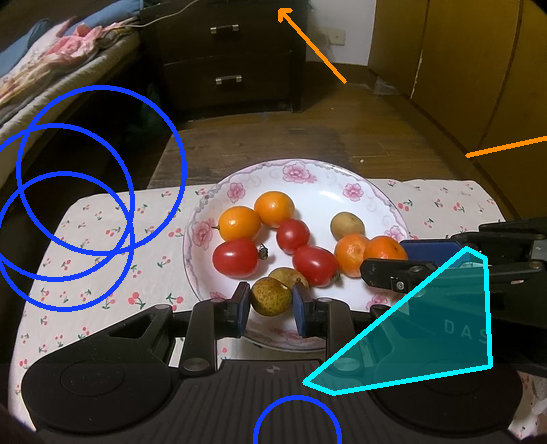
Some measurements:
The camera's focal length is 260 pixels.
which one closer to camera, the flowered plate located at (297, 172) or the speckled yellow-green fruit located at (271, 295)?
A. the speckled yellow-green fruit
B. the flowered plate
A. the speckled yellow-green fruit
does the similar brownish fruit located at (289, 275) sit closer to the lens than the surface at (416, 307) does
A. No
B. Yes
A. No
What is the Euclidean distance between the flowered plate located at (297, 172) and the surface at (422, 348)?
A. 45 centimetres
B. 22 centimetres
B. 22 centimetres
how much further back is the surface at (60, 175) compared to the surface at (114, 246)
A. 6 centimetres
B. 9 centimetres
B. 9 centimetres
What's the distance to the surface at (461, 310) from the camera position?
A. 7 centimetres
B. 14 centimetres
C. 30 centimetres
A. 7 centimetres
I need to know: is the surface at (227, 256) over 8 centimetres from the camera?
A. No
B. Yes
B. Yes
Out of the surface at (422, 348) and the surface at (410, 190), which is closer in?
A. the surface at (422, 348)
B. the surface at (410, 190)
A. the surface at (422, 348)
